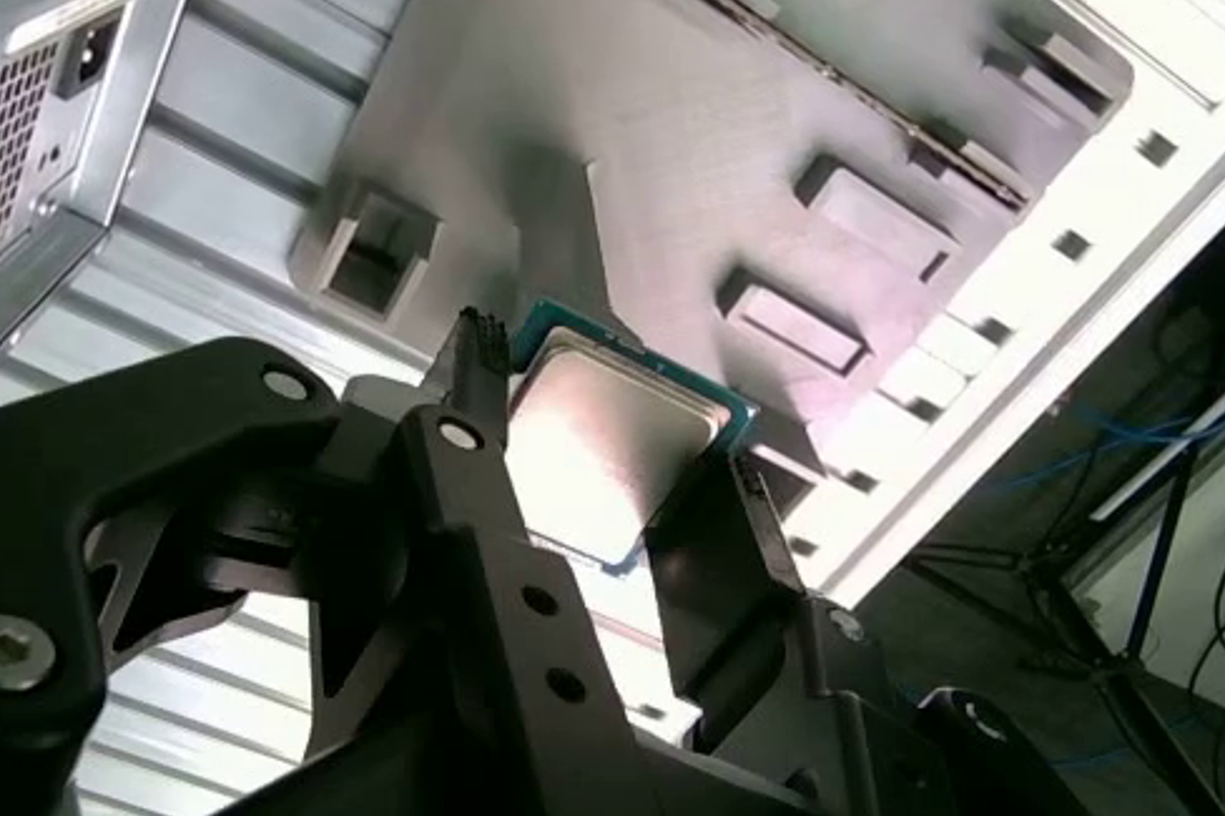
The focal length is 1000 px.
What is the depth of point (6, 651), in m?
0.067
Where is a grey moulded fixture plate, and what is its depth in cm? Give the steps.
Pixel: (701, 53)
Opposite edges: (376, 75), (1036, 195)
Size in the image = sqrt((1036 - 376)**2 + (195 - 75)**2) = 671 px
True size ~ 21.8 cm
Distance = focal length * true size / size in the image = 1000 * 21.8 / 671 = 32.5 cm
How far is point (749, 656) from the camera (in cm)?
13.0
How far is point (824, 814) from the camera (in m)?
0.093
